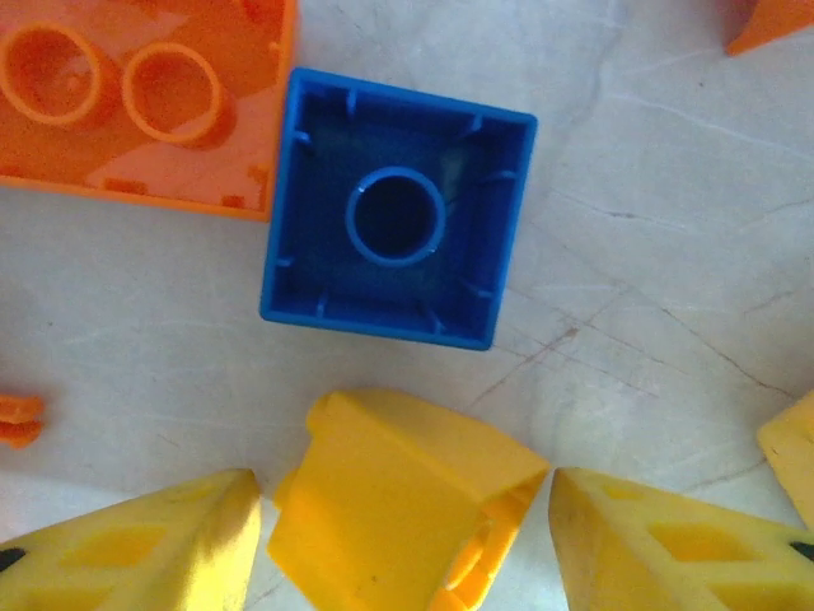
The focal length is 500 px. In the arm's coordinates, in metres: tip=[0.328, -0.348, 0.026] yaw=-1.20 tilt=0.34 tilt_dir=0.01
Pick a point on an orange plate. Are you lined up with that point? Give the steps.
Orange plate: pixel (148, 102)
Where the gripper would land: (404, 496)
Gap right in the picture ≈ -0.038 m
Gap up in the picture ≈ 0.067 m
Picture right, in the arm's axes = (cos(yaw), sin(yaw)) = (cos(-1.20), sin(-1.20)) = (0.362, -0.932)
Picture up, in the arm's axes = (-sin(yaw), cos(yaw)) = (0.932, 0.362)
Move = gap right × picture right + gap up × picture up = -0.038 × (0.362, -0.932) + 0.067 × (0.932, 0.362) = (0.049, 0.060) m
New position = tip + move = (0.328, -0.348) + (0.049, 0.060) = (0.377, -0.288) m
Length of the move = √(0.049² + 0.060²) = 0.077 m
Lined up (within 0.02 m)? 0.077 ≥ 0.02, so no
